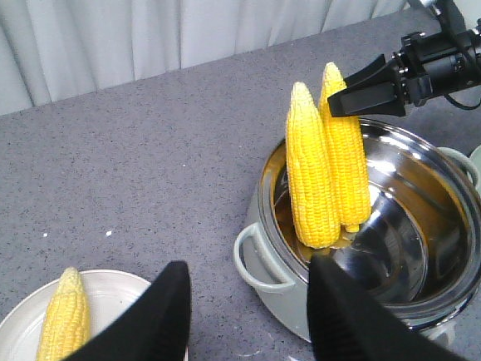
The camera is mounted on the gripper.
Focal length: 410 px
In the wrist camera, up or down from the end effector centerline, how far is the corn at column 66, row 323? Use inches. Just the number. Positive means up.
-7.5
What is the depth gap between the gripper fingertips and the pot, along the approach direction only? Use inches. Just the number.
11.5
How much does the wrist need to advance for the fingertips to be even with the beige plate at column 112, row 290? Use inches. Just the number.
11.1
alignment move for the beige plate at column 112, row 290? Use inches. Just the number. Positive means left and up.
(+5.8, -7.9)
